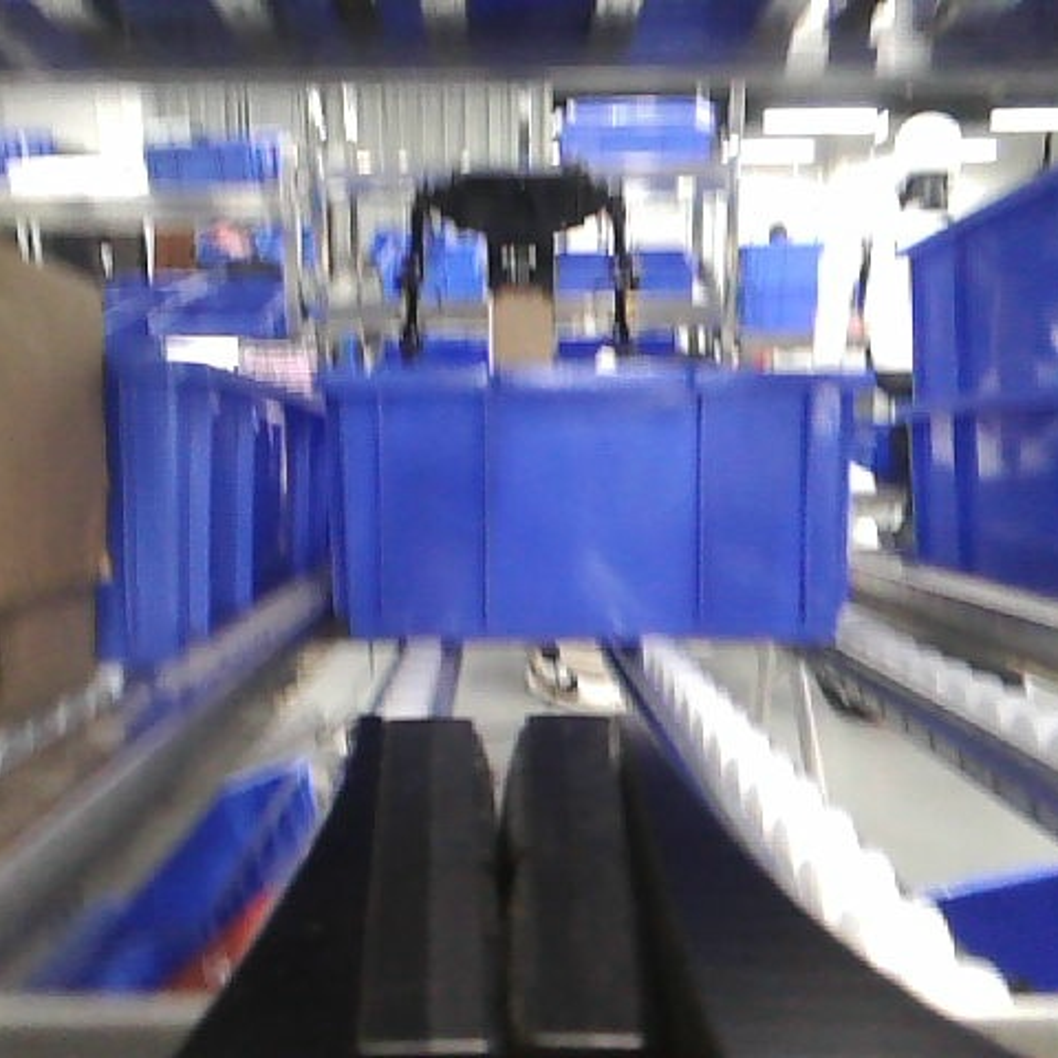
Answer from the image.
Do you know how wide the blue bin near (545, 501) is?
17.0 cm
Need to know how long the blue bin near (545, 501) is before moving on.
32.3 cm
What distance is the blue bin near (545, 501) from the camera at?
69.1 cm
